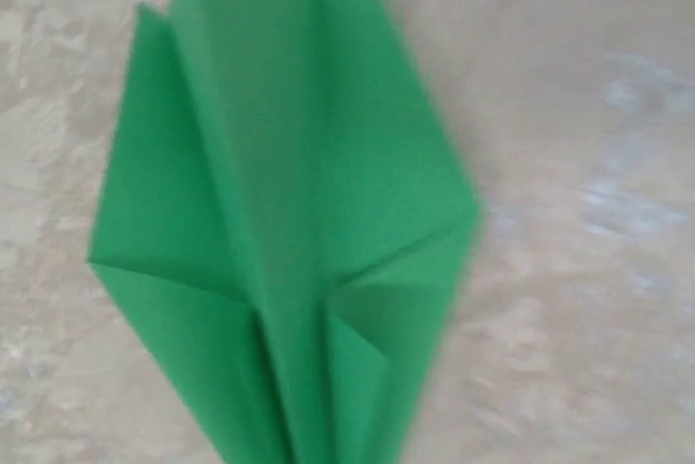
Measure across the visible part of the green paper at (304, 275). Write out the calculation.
True span ≈ 11.3 cm
Endpoints: (93, 231), (449, 306)
Span in pixels = sqrt((449 - 93)^2 + (306 - 231)^2) = 364 px
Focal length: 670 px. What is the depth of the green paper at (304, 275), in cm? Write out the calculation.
Distance from the camera = focal length * true span / span in pixels = 670 * 11.3 / 364 = 20.8 cm
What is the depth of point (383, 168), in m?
0.219
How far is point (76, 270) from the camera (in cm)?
24.4
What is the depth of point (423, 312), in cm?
21.4
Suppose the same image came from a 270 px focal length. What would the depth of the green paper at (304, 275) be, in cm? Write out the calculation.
Distance from the camera = focal length * true span / span in pixels = 270 * 11.3 / 364 = 8.4 cm
